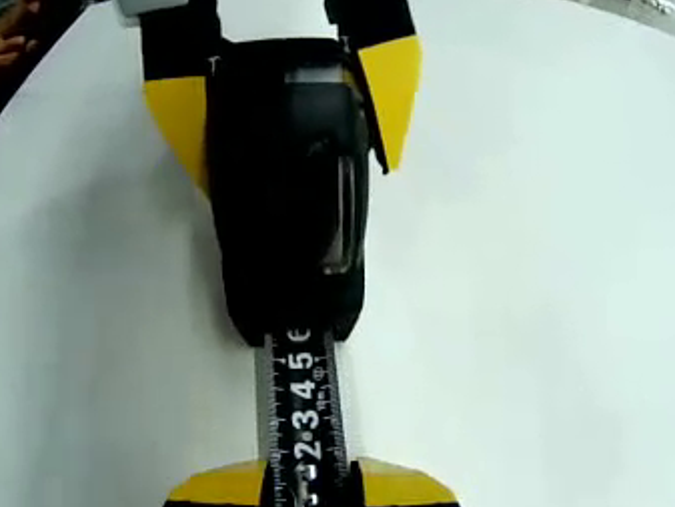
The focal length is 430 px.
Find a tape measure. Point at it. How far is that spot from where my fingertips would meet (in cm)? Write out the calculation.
Where the fingertips would meet: at (313, 457), depth ≈ 12.5 cm
Tape measure: at (307, 423), depth ≈ 12.3 cm
Forward = object depth − fingertip depth = 12.3 − 12.5 = -0.2 cm
Right of the fingertips ≈ -0.2 cm
Down from the fingertips ≈ -1.3 cm
Total distance = √(forward² + right² + down²) = √((-0.2)² + (-0.2)² + (-1.3)²) = 1.3 cm
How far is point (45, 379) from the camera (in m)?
0.143
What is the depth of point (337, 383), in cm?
13.2
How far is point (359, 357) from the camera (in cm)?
14.8
